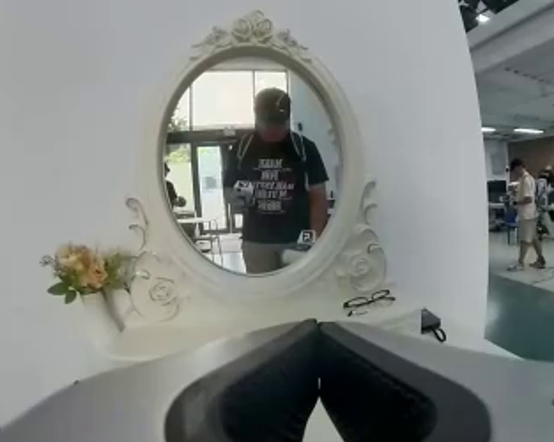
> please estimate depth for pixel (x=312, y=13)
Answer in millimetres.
It's 599 millimetres away.
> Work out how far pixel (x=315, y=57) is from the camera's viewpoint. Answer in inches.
About 24.1 inches from the camera.
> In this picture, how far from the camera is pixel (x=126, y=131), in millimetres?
564 millimetres or so.
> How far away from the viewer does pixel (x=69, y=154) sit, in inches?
About 21.4 inches from the camera.
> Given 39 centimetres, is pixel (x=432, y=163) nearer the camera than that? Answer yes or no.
no
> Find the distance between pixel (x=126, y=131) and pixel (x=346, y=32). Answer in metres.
Estimated: 0.631 metres.
